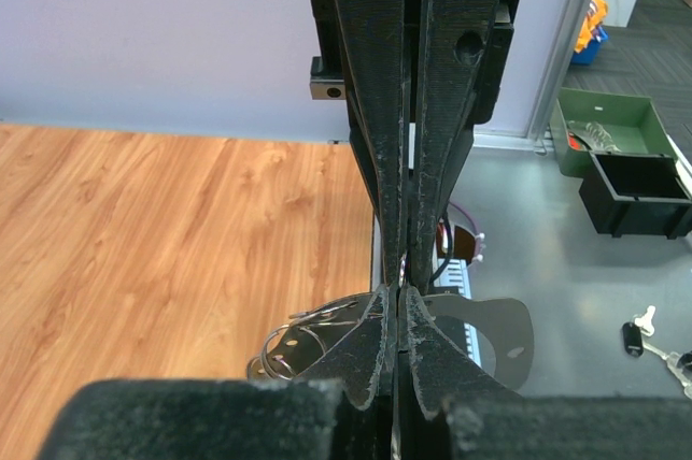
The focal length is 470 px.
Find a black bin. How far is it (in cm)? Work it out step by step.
Pixel: (638, 202)
Edge pixels: (579, 194), (690, 196)
Apparent span = sqrt((690 - 579)^2 + (196 - 194)^2) = 111 px
Physical span: about 16.7 cm
Depth = focal length * physical span / apparent span = 470 * 16.7 / 111 = 70.7 cm
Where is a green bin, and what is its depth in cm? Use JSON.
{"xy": [625, 116], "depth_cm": 91.0}
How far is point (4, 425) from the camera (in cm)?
45.2
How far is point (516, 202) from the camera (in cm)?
75.3
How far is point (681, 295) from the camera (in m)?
0.643
